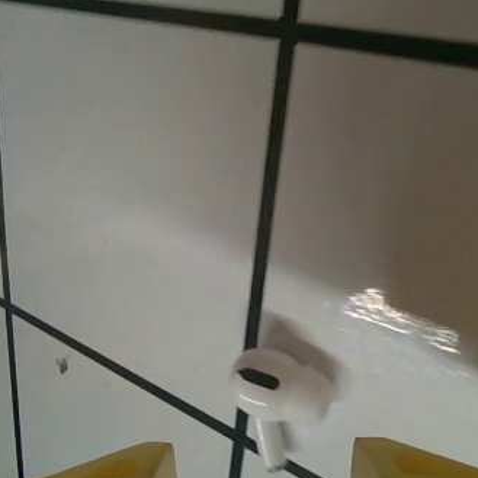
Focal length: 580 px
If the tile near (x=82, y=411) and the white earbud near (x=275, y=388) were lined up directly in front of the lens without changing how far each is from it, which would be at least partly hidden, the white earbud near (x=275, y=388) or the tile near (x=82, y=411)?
the tile
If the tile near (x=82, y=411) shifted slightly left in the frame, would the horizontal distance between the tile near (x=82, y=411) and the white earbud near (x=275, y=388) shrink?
no
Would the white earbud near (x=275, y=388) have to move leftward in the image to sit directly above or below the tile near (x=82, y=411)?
yes
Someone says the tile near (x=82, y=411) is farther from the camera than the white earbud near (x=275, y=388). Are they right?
yes
